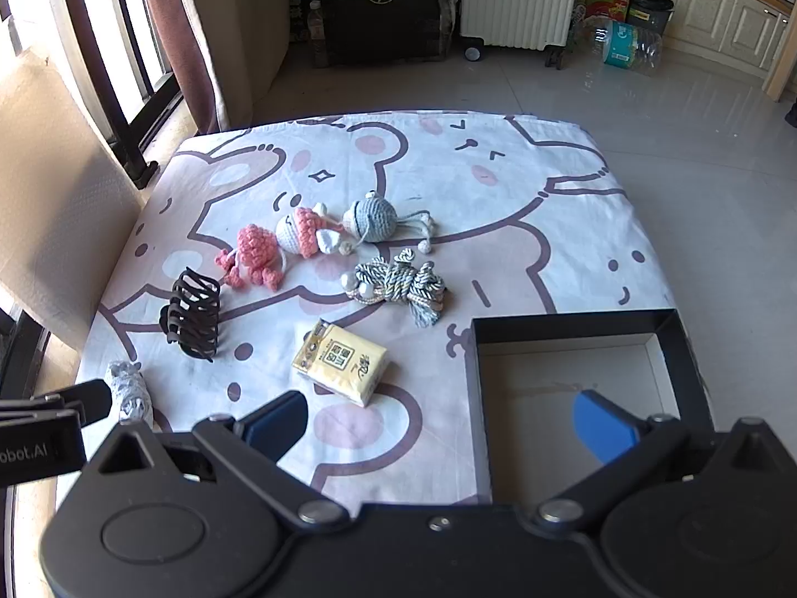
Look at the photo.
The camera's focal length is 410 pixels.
What's the z-distance of the pink crochet bunny at <256, 254> from the camera (centimeters)? Round it. Don't use digits.
Thirty-nine centimetres
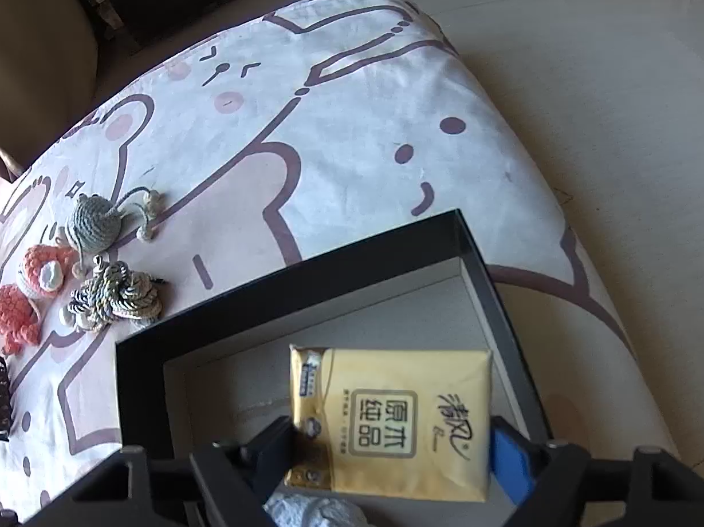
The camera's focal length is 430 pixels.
What's the z-distance of the box at <205, 375> from the camera (centimeters)? Round it. Don't use digits.
Twenty-five centimetres
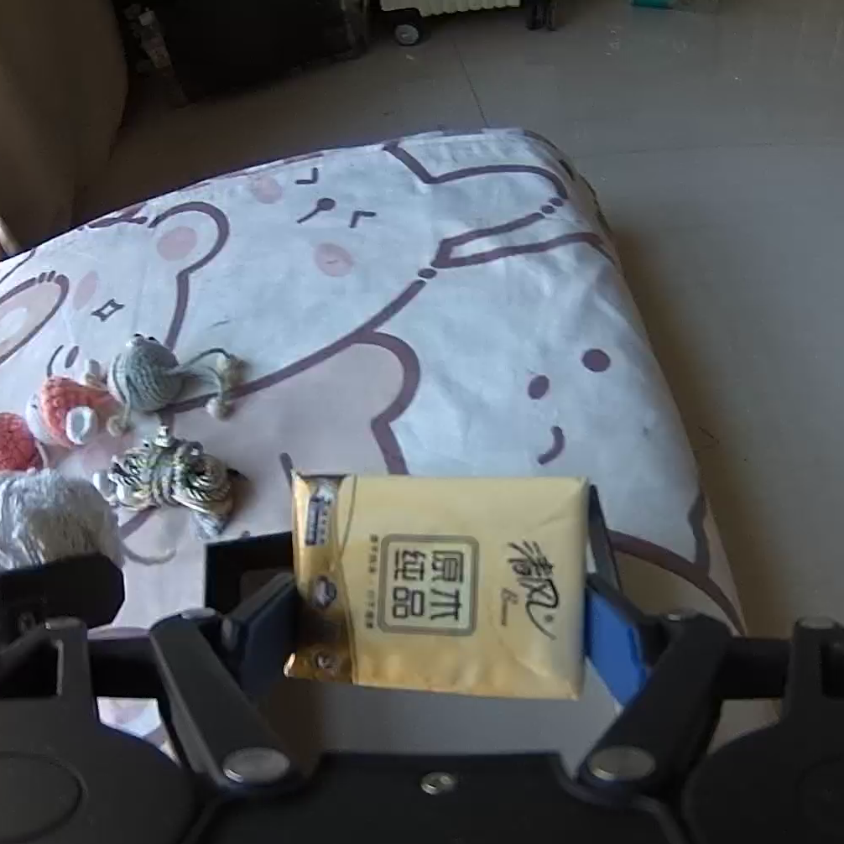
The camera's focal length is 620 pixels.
What's the z-distance of the yellow tissue packet at <429, 582> from the camera (centimeters)? Round it. Don't use digits.
Twelve centimetres
